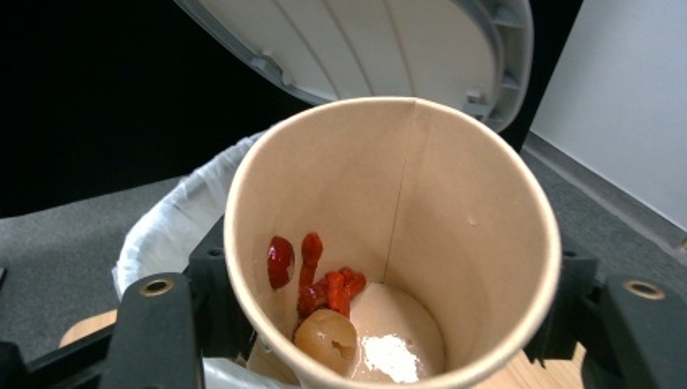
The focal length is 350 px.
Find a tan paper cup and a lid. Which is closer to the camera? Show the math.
Tan paper cup: pixel (384, 174), depth ~ 12.6 cm
Lid: pixel (438, 51), depth ~ 17.4 cm
Depths: 12.6 < 17.4
Closer to the camera: tan paper cup
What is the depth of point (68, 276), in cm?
125.5
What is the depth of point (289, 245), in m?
0.110
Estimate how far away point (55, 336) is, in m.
1.083
